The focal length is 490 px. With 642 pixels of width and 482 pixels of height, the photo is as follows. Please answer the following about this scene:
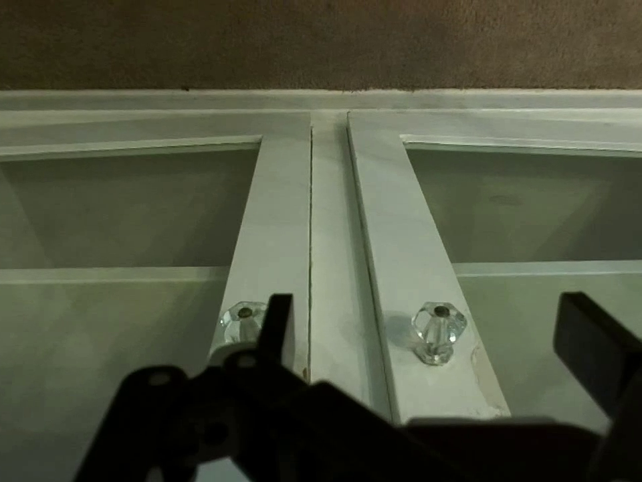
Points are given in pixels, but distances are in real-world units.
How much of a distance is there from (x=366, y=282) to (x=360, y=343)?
6.4 cm

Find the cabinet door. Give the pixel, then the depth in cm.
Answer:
(406, 235), 39.2 cm

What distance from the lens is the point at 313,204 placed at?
0.47 metres

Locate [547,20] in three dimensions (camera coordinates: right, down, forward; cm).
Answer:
(31.7, -30.9, 67.9)

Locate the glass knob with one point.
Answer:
(437, 330)

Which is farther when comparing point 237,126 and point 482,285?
point 237,126

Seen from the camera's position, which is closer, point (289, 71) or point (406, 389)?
point (406, 389)

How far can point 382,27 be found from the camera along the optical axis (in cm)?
68.0

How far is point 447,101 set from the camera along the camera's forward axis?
70.6 centimetres

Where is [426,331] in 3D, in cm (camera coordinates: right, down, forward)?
(6.0, 5.1, 27.5)

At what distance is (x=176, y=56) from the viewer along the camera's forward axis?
0.70 meters

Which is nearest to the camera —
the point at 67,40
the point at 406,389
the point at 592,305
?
the point at 592,305

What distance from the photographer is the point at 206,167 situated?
617 mm

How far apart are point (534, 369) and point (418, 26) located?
47.4 cm

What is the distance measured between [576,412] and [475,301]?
0.22m

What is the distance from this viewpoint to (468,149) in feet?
1.95

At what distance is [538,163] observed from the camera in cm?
66.3

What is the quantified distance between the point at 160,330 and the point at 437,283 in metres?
0.25

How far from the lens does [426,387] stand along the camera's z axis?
26.7 cm
